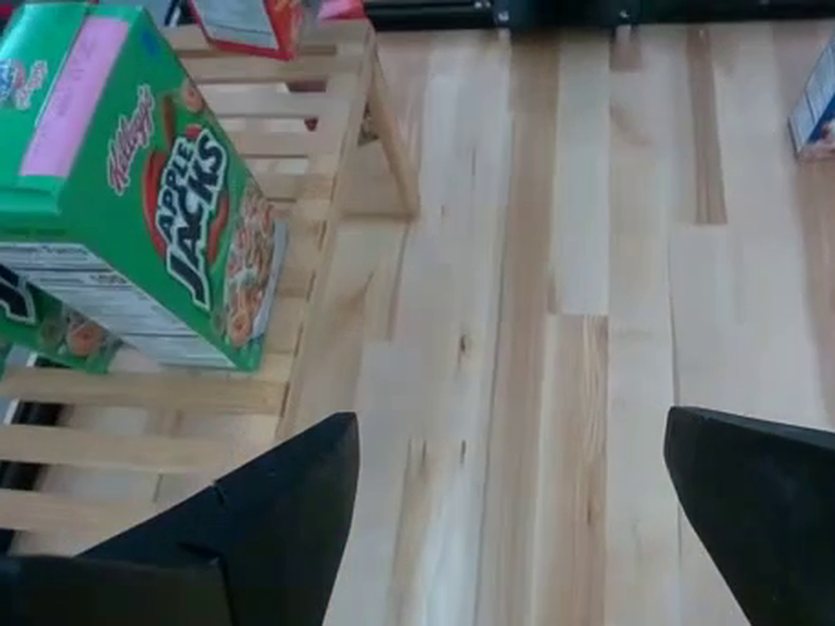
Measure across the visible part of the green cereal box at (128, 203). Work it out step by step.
Physical size ≈ 8.2 cm
Edge pixels: (68, 301), (197, 92)
Size in the image = sqrt((197 - 68)^2 + (301 - 92)^2) = 246 px
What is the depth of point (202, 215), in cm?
21.4
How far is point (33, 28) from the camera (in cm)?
17.0
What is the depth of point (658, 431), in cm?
39.7
